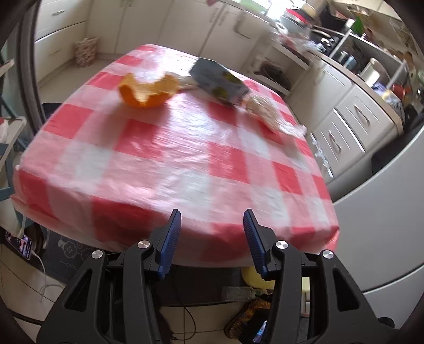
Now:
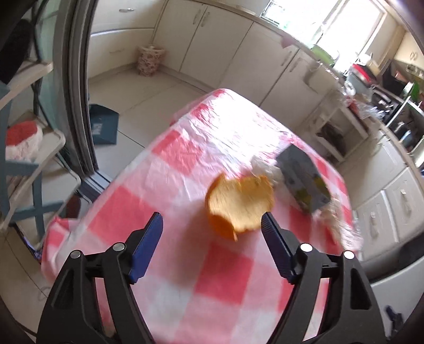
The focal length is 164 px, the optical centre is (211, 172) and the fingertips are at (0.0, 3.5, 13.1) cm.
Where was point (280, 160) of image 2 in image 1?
[192, 72]
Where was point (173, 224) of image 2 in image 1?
[100, 113]
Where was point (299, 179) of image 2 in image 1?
[212, 81]
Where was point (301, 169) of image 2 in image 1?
[211, 73]
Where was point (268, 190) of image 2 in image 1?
[174, 82]
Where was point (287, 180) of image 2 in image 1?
[202, 84]
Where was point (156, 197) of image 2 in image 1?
[89, 102]
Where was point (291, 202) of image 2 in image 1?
[209, 99]
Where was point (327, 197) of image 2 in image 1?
[241, 84]
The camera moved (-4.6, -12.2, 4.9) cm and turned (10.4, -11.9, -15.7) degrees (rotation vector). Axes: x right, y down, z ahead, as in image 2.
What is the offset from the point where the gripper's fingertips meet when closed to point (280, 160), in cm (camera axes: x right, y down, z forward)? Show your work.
In image 1: (192, 72)
Lens distortion: too large to triangulate
Estimated depth ≈ 26.3 cm
Right of the camera ≈ 12.0 cm
Down from the camera ≈ -2.1 cm
Offset = (right, down, depth) - fingertips = (12.0, -2.1, 26.3) - (0.0, 3.5, 13.1) = (12.0, -5.6, 13.2) cm
Between the fingers? no
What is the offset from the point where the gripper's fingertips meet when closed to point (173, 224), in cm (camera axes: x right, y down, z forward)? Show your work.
In image 1: (100, 113)
Lens distortion: too large to triangulate
Estimated depth ≈ 14.8 cm
Right of the camera ≈ -3.6 cm
Down from the camera ≈ 5.0 cm
Offset = (right, down, depth) - fingertips = (-3.6, 5.0, 14.8) - (0.0, 3.5, 13.1) = (-3.6, 1.5, 1.7) cm
Between the fingers? no
